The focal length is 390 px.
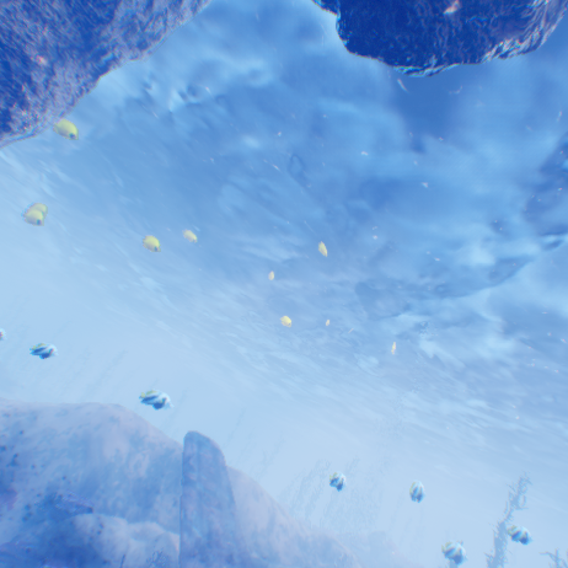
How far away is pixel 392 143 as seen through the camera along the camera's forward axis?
36.0 ft

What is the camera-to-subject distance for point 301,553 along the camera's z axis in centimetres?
1404

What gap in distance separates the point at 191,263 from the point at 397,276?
1497 centimetres

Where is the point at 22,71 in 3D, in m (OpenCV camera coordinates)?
(-4.21, -3.41, 7.29)

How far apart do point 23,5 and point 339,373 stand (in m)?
27.9

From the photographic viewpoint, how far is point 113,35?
7.90 m

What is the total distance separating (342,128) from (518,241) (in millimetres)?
6161

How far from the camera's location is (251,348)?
3789 cm

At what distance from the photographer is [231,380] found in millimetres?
60987

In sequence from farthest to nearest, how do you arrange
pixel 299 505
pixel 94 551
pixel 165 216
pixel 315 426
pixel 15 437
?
pixel 315 426
pixel 299 505
pixel 165 216
pixel 15 437
pixel 94 551

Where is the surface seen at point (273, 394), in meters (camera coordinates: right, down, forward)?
(-1.26, 15.42, 53.79)

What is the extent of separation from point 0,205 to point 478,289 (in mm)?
39598

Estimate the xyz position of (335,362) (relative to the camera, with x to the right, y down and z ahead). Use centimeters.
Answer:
(397, 599, 2916)

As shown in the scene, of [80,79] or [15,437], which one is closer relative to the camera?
[80,79]

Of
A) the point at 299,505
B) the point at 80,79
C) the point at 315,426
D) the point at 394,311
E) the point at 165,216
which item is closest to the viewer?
the point at 80,79

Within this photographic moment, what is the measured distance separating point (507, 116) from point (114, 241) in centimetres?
2746

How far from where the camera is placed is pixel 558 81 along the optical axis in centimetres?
774

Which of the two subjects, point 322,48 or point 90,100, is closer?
point 322,48

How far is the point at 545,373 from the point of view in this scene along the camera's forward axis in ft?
53.2

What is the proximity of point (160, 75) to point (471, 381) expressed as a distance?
782 inches

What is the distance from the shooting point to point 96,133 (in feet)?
61.3

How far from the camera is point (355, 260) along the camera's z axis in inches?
650

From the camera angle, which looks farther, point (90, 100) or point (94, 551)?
point (90, 100)
